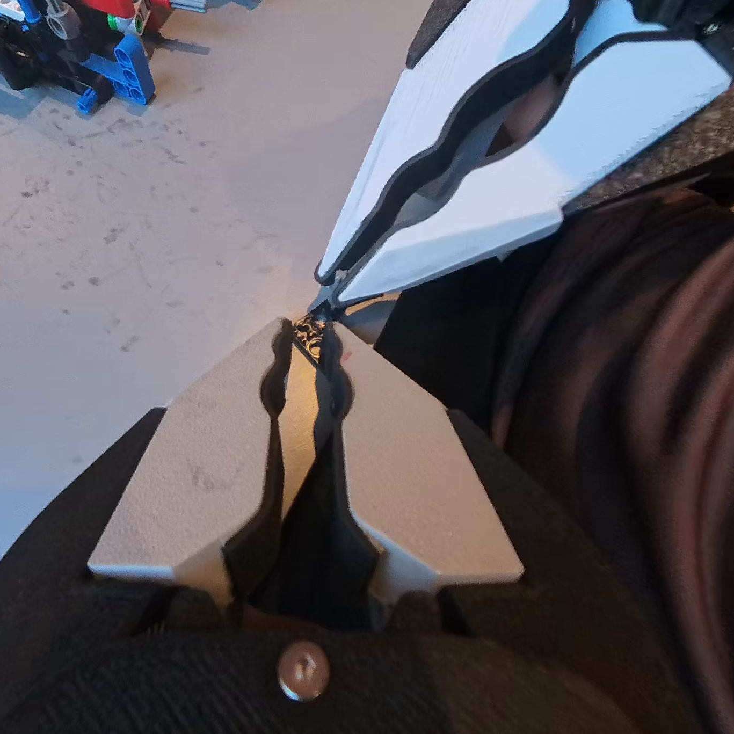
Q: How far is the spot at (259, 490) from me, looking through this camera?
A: The spot at (259, 490) sits about 0.07 m away.
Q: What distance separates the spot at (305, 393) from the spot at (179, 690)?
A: That's roughly 0.11 m.
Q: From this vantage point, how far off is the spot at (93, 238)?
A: Around 0.15 m.
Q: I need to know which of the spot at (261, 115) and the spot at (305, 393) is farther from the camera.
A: The spot at (261, 115) is further.
